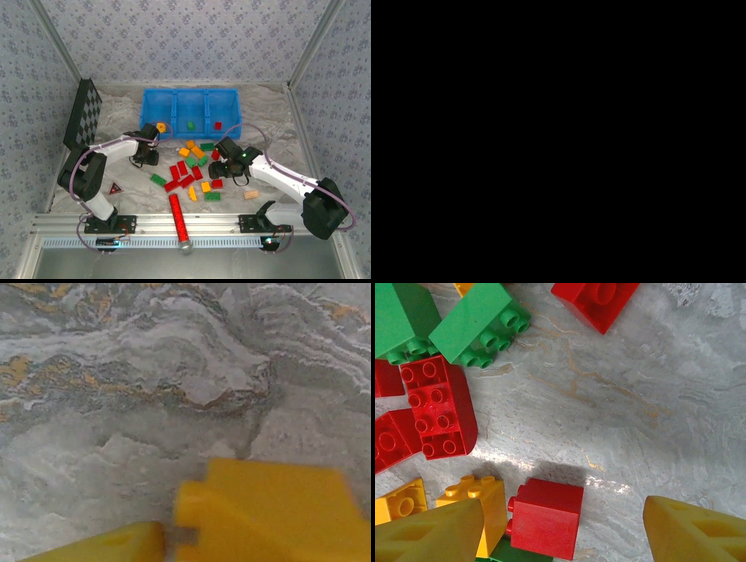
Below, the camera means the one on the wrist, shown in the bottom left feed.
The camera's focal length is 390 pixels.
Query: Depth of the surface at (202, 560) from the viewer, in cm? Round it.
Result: 8 cm
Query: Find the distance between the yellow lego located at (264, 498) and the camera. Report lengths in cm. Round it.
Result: 7 cm
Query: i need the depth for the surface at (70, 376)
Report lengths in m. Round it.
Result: 0.09 m
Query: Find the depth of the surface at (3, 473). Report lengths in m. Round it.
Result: 0.10 m
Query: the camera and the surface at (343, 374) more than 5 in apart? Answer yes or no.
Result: No
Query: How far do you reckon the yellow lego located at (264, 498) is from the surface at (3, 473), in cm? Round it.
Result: 6 cm
